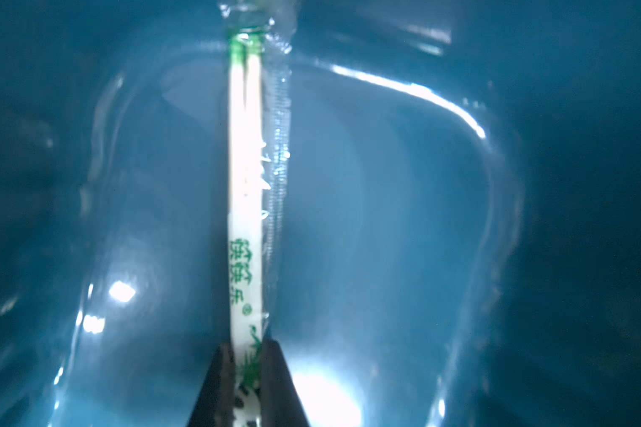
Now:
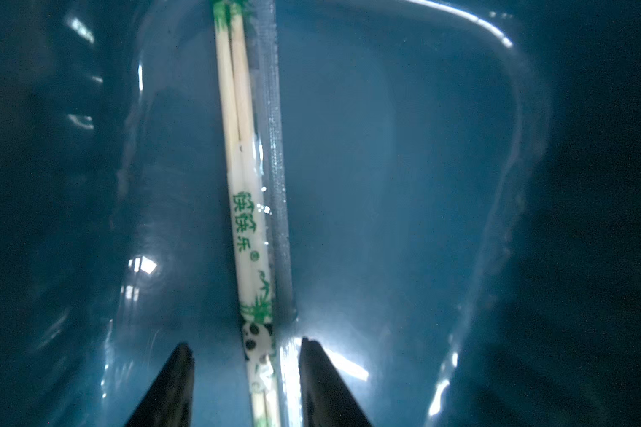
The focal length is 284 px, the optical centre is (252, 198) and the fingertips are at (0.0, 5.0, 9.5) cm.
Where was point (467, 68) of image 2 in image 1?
[441, 147]
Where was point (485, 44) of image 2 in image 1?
[457, 127]
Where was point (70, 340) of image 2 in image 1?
[12, 378]
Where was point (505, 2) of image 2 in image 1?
[477, 92]
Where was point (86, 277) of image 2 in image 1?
[37, 306]
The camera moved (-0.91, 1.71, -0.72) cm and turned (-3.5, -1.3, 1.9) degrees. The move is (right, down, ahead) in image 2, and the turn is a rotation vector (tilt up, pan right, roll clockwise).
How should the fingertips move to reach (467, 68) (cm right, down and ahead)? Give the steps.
In image 1: (441, 147)
Lens distortion: small, but non-square pixels can throw off triangulation
Depth: about 9.2 cm
Right of the camera: about 7.0 cm
Down from the camera: about -4.0 cm
From the fingertips = (right, down, depth) - fingertips = (7.0, -4.0, 9.2) - (0.0, 5.0, 9.5) = (7.0, -9.0, -0.3) cm
Between the fingers? no
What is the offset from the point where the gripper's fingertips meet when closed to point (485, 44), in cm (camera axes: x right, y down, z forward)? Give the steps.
In image 1: (457, 127)
Lens distortion: small, but non-square pixels can throw off triangulation
Depth: about 9.0 cm
Right of the camera: about 7.4 cm
Down from the camera: about -4.6 cm
From the fingertips = (right, down, depth) - fingertips = (7.4, -4.6, 9.0) - (0.0, 5.0, 9.5) = (7.4, -9.6, -0.5) cm
Between the fingers? no
